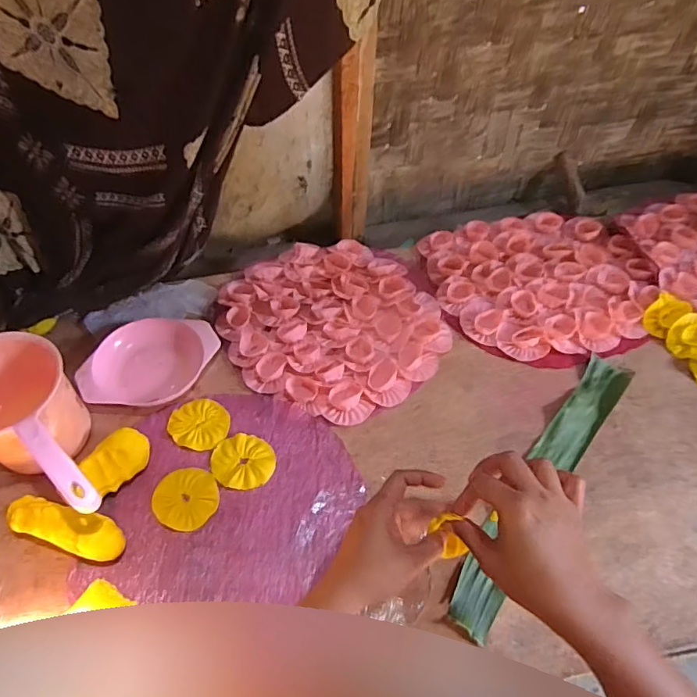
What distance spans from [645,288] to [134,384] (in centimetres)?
75.4

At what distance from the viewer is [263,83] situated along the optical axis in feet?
2.18

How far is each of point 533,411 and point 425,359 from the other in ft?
0.52

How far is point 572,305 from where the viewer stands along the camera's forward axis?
2.482 feet

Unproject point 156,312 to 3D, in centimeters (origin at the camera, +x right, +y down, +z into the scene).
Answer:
(-30.5, -4.9, 76.6)

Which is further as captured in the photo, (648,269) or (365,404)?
(648,269)

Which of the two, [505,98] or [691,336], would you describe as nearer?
[691,336]

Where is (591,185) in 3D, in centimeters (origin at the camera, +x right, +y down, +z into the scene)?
(47.9, -30.9, 105.7)

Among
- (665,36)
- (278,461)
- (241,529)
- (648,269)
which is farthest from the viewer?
(665,36)

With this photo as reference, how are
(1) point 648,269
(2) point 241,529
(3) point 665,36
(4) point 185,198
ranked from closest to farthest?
1. (2) point 241,529
2. (4) point 185,198
3. (1) point 648,269
4. (3) point 665,36

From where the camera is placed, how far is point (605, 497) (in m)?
0.58

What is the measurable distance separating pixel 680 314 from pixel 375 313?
43.6cm

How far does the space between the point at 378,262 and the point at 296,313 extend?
163 millimetres

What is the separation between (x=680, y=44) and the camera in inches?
35.91

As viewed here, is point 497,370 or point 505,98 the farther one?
point 505,98

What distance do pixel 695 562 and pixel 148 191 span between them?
2.682 ft

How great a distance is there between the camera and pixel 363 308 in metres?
0.75

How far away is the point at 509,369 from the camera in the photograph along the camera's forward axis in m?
0.69

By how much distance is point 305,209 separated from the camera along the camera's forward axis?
932 mm

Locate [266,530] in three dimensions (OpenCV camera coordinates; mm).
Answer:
(-97, 216, 538)

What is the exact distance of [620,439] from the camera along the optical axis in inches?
24.86

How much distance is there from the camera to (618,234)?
0.85 meters

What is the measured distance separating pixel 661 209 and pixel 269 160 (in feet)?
2.17
